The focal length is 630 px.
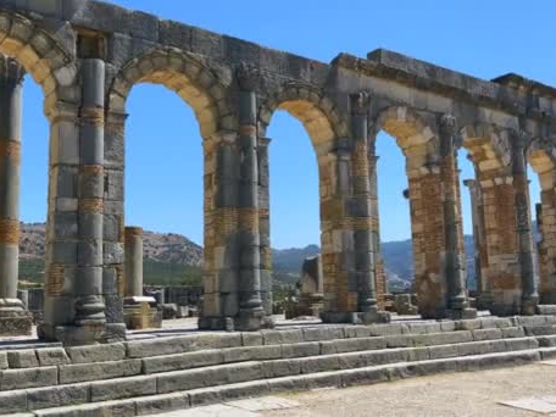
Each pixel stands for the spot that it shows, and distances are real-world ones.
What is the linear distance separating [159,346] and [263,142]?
445cm

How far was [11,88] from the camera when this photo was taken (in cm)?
1376

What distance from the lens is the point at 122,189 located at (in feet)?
32.9

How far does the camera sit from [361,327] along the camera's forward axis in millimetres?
12012

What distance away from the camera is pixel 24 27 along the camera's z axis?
9.38 m

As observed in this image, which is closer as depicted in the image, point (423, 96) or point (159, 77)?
point (159, 77)

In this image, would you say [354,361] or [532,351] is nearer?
[354,361]

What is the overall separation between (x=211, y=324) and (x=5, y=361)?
12.5 ft

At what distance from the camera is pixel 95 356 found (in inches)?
350

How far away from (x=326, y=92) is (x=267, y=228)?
332cm

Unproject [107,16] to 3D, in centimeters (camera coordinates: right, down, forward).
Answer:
(-281, -318, 1034)

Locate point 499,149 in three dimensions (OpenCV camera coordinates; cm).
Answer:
(560, -150, 1612)

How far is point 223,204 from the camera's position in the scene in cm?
1123

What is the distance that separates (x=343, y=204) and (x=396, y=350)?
3.06 metres

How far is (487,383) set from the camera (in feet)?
35.6

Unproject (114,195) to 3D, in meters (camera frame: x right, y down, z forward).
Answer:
(-2.60, -0.20, 9.92)

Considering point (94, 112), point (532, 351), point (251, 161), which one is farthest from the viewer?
point (532, 351)

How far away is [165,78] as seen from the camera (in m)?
11.2

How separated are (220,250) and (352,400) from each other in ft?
11.5

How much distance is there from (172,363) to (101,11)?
19.0 ft

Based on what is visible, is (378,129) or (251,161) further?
(378,129)

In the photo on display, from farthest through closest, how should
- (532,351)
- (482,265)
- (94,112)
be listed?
(482,265), (532,351), (94,112)

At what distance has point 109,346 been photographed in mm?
9011
